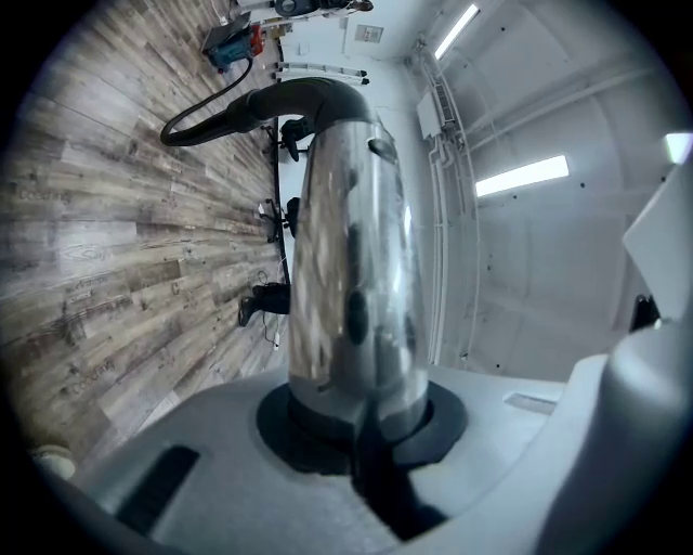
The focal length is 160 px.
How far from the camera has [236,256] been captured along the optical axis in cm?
132.4

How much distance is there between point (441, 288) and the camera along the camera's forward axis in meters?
2.685

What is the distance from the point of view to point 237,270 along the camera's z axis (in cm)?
132.6

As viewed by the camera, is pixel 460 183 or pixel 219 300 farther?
pixel 460 183

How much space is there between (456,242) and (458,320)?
64.77 inches

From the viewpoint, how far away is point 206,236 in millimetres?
914

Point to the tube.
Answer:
(348, 239)

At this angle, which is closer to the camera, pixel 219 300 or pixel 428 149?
pixel 219 300

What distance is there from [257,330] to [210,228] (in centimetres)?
109.0

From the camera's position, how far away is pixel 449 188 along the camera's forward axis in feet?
8.399

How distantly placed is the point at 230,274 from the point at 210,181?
0.764 meters

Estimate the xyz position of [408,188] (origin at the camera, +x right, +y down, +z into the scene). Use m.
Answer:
(1.086, -1.651, 2.826)

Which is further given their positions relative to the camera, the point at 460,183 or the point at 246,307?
the point at 460,183

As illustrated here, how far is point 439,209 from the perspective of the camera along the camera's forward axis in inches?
98.74

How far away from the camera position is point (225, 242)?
1160 millimetres

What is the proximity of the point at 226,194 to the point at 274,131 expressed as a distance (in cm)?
210.9

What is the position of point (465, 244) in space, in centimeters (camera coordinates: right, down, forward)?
(213.9, -57.2, 271.9)

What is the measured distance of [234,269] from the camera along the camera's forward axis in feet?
4.169

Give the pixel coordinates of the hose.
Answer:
(207,130)
